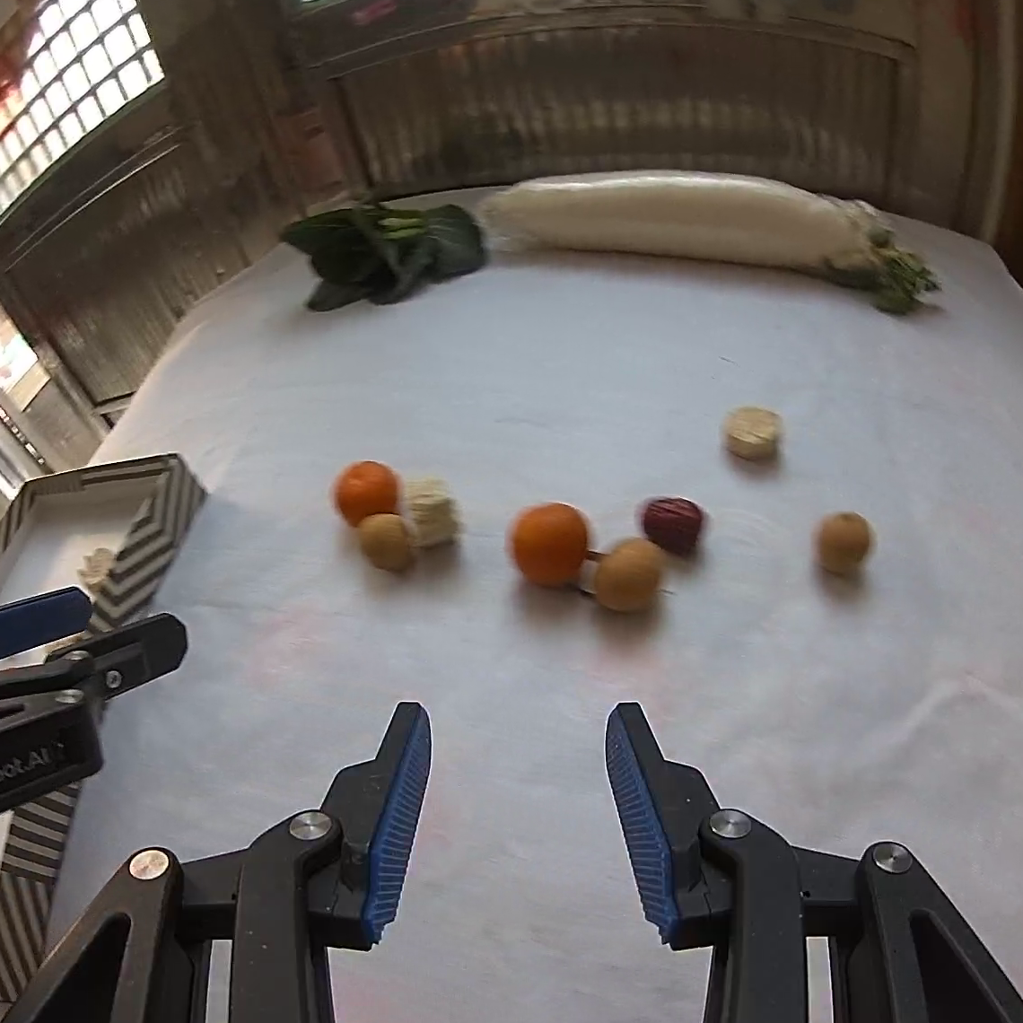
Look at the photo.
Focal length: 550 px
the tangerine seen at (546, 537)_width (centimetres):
3.0
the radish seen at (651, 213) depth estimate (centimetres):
32.3
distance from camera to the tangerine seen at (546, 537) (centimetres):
20.3
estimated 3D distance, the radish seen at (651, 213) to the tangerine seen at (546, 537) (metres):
0.288
